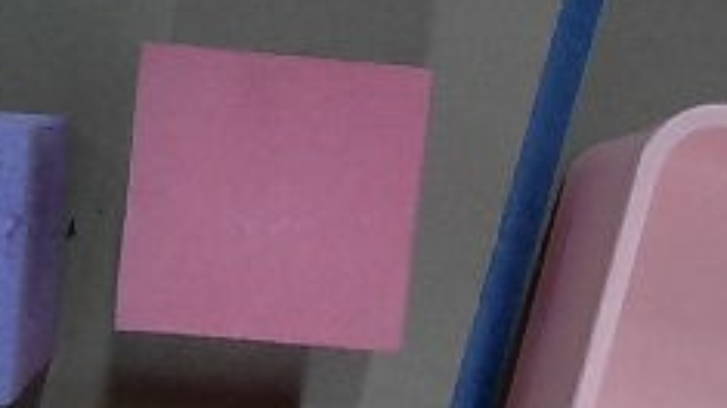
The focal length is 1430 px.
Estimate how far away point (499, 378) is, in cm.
36.2
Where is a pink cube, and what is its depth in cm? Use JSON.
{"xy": [273, 187], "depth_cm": 29.4}
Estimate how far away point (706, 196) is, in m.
0.359
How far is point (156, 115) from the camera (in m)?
0.291
